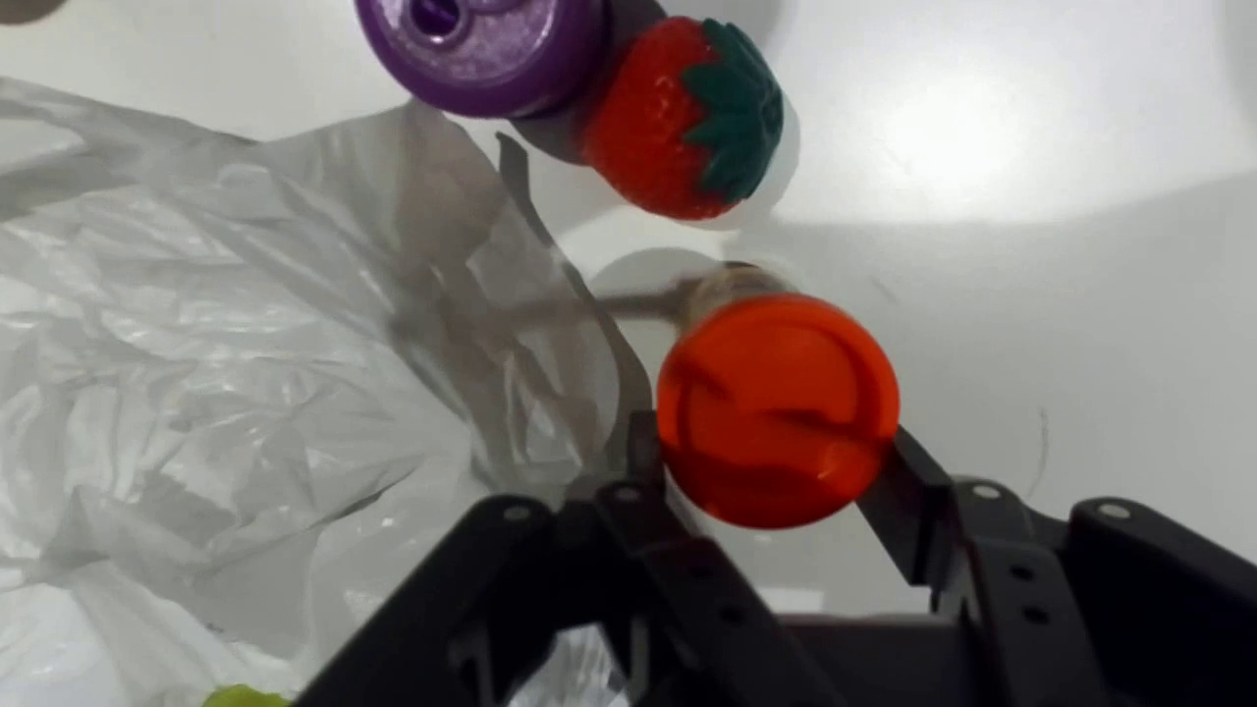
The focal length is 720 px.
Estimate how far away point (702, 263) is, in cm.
20.1
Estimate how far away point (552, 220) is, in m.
0.20
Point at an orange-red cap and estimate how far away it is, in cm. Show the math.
Location: (786, 374)
Edges: (729, 524), (816, 298)
Span in the image = √((816 - 729)² + (524 - 298)²) = 242 px
True span ≈ 5.0 cm
Distance = focal length × true span / span in the image = 720 × 5.0 / 242 = 14.9 cm
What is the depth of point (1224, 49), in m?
0.18
